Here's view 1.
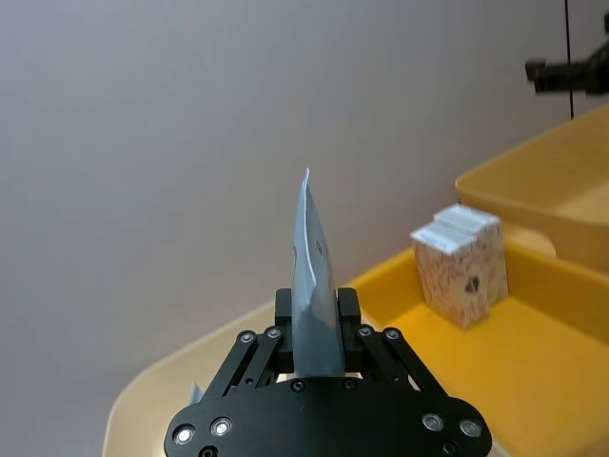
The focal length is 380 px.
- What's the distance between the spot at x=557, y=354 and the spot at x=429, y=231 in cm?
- The estimated distance from the spot at x=429, y=231 to the spot at x=557, y=354 is 15.8 centimetres.
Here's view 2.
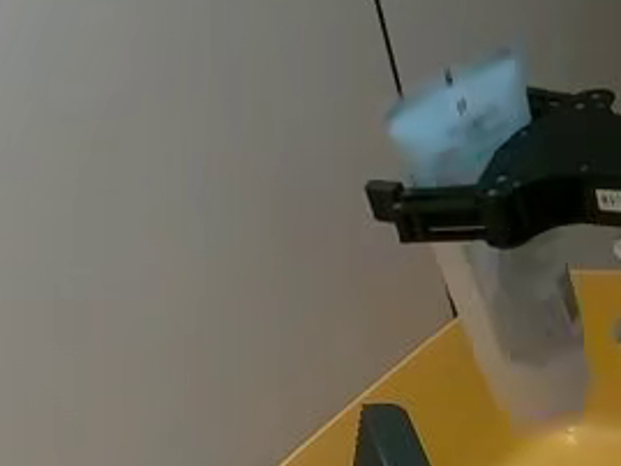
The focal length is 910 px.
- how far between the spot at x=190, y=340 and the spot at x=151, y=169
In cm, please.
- The direct distance between the spot at x=190, y=340 and the spot at x=151, y=169 works out to 8.9 centimetres.
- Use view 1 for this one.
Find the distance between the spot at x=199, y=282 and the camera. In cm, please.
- The camera depth at the spot at x=199, y=282 is 38.6 centimetres.
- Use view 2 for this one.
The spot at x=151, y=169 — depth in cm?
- Judging by eye, the spot at x=151, y=169 is 43.5 centimetres from the camera.
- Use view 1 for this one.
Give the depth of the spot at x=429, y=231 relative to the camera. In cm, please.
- The estimated depth of the spot at x=429, y=231 from the camera is 39.5 centimetres.
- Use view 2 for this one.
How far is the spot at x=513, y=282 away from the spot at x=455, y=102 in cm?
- In the real scene, the spot at x=513, y=282 and the spot at x=455, y=102 are separated by 8.3 centimetres, point to point.
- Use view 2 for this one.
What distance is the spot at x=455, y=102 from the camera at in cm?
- The spot at x=455, y=102 lies at roughly 41.9 centimetres from the camera.
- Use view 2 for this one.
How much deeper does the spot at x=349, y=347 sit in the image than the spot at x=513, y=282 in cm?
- Along the optical axis, the spot at x=349, y=347 is offset behind the spot at x=513, y=282 by 12.3 centimetres.
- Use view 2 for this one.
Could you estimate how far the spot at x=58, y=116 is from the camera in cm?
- The camera is separated from the spot at x=58, y=116 by 39.6 centimetres.
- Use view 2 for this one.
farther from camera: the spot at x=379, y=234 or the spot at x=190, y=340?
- Ranking the spot at x=379, y=234 and the spot at x=190, y=340 by depth, the farther comes out as the spot at x=379, y=234.
